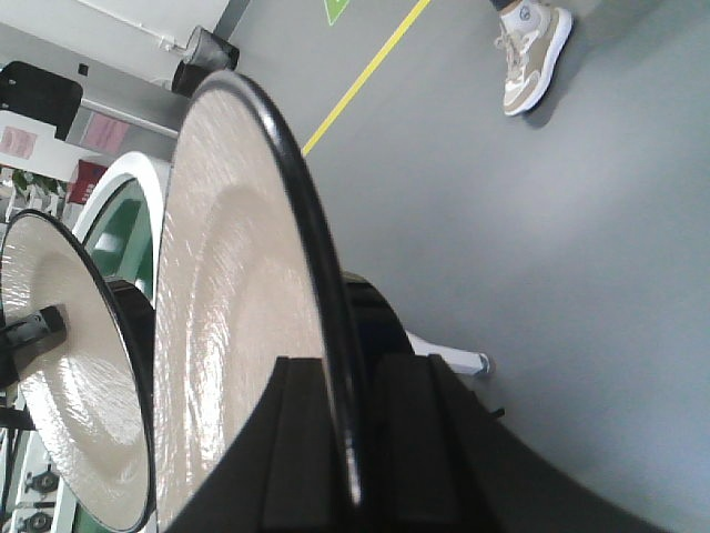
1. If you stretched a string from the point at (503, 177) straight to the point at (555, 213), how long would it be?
~0.20 m
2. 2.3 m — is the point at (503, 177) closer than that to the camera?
Yes
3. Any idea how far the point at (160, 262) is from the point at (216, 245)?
~0.04 m
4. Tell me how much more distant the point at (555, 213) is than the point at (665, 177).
~0.17 m
